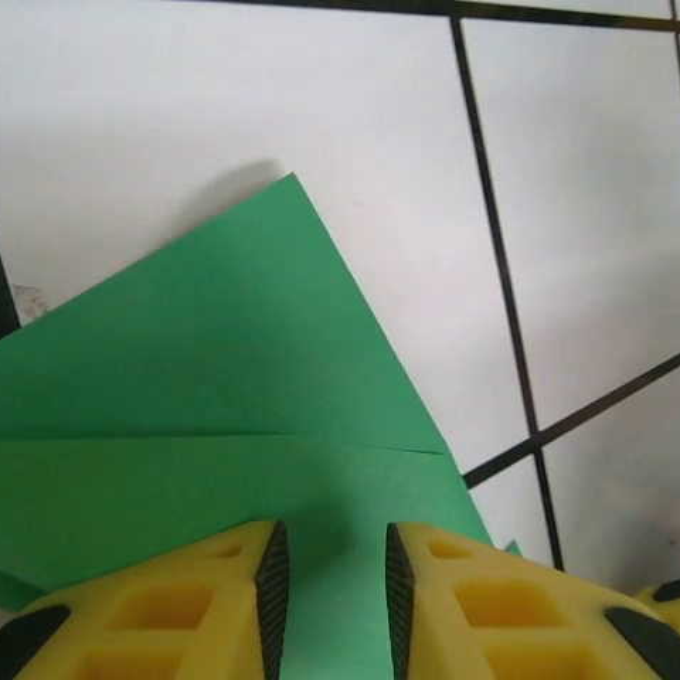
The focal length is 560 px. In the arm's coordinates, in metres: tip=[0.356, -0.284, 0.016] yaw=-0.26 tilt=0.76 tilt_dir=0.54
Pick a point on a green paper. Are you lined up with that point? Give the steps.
Green paper: at (54, 513)
Going straight down, the gripper lands at: (325, 542)
Offset right in the picture ~ -0.042 m
Offset up in the picture ~ 0.011 m
Picture right, in the arm's axes = (cos(yaw), sin(yaw)) = (cos(-0.26), sin(-0.26)) = (0.966, -0.257)
Picture up, in the arm's axes = (-sin(yaw), cos(yaw)) = (0.257, 0.966)
Move = offset right * picture right + offset up * picture up = -0.042 * (0.966, -0.257) + 0.011 * (0.257, 0.966) = (-0.038, 0.021) m
Target = tip + move = (0.356, -0.284) + (-0.038, 0.021) = (0.318, -0.263) m
Length of the move = sqrt((-0.038)**2 + 0.021**2) = 0.043 m
Lined up (within 0.02 m)? 0.043 >= 0.02, so no
